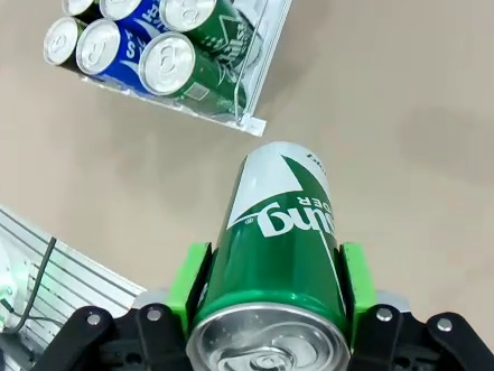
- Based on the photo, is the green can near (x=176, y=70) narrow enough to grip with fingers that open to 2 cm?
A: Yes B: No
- B
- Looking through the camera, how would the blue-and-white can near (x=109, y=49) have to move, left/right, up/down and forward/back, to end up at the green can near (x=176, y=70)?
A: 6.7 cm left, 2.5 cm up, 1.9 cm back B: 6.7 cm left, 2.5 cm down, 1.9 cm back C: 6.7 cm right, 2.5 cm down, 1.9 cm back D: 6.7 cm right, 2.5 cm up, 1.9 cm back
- C
